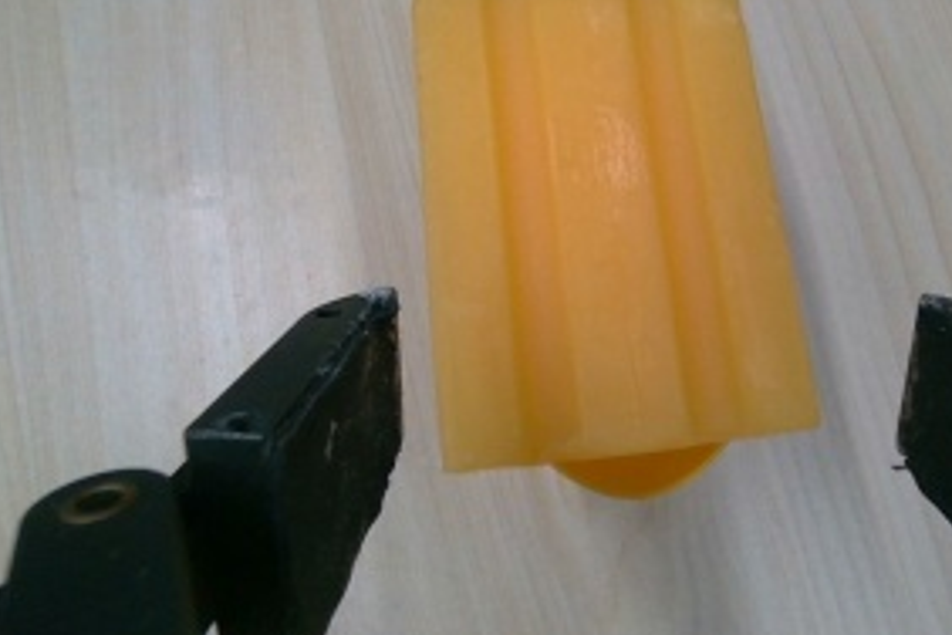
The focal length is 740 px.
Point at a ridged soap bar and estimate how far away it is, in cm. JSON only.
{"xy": [622, 356], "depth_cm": 13.8}
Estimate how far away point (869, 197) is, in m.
0.246
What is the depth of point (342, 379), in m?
0.079
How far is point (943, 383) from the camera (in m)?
0.090
